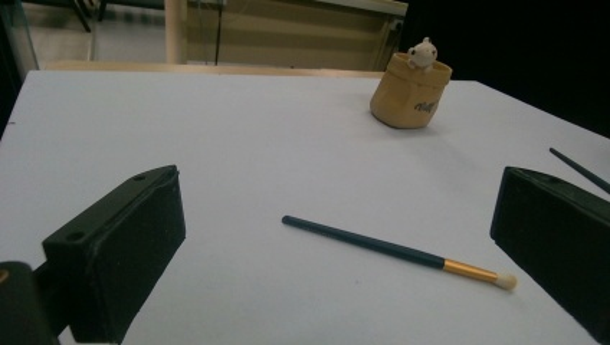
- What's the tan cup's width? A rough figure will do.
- 8 centimetres
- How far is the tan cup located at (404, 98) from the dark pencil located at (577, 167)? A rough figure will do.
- 24 centimetres
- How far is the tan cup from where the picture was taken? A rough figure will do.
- 37 centimetres
